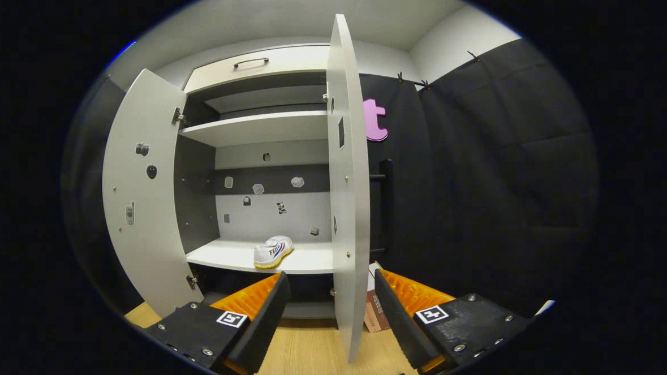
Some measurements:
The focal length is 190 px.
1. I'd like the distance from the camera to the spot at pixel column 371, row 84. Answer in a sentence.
It's 1.001 m away.
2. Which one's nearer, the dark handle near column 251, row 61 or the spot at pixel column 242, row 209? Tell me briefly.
The dark handle near column 251, row 61.
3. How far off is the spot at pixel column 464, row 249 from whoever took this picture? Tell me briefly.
Maybe 0.758 m.
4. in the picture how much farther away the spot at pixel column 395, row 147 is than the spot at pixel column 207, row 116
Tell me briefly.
By about 0.391 m.
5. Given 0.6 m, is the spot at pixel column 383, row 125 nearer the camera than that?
no
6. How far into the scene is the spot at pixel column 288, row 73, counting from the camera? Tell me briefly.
Depth: 0.436 m.
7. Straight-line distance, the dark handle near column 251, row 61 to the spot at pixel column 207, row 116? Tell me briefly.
0.334 m
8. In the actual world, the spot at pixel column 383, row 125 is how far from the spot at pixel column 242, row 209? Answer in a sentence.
I get 0.892 m.
